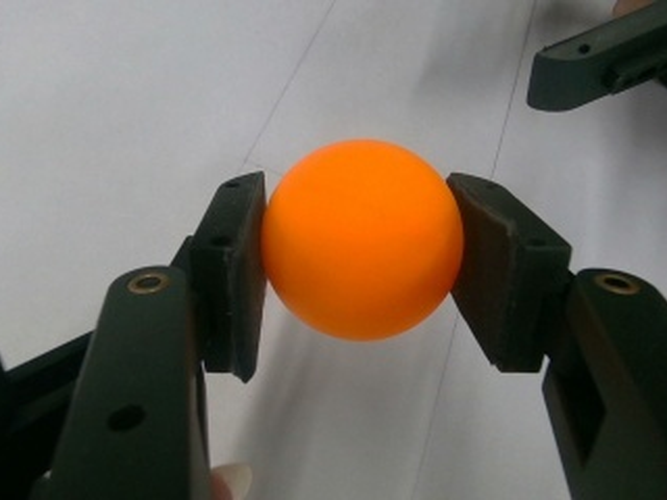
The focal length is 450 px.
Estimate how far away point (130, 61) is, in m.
0.183
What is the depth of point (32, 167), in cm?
15.7
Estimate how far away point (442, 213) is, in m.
0.074
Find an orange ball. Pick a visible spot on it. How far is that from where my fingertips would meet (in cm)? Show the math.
Where the fingertips would meet: at (346, 230), depth ~ 10.8 cm
Orange ball: at (361, 223), depth ~ 7.1 cm
Ahead = object depth - fingertip depth = 7.1 - 10.8 = -3.7 cm
Right of the fingertips ~ 0.1 cm
Down from the fingertips ~ 0.1 cm
Straight-line distance = sqrt(ahead**2 + right**2 + down**2) = sqrt((-3.7)**2 + 0.1**2 + 0.1**2) = 3.7 cm
